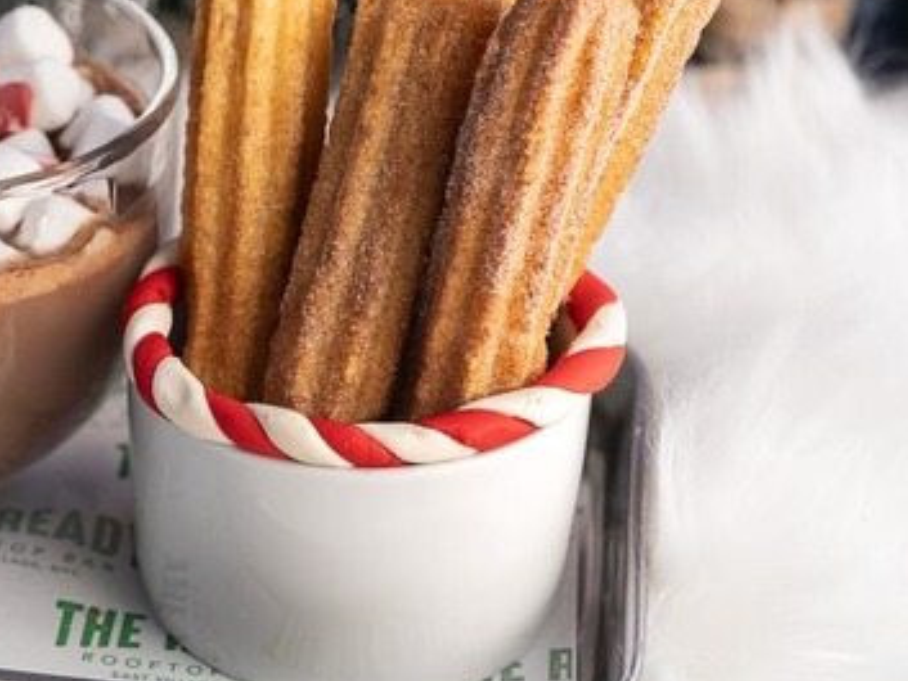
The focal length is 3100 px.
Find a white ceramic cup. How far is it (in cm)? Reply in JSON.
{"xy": [356, 561], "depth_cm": 58.6}
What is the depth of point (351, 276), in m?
0.585
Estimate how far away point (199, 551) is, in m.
0.601
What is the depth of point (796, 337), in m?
0.681
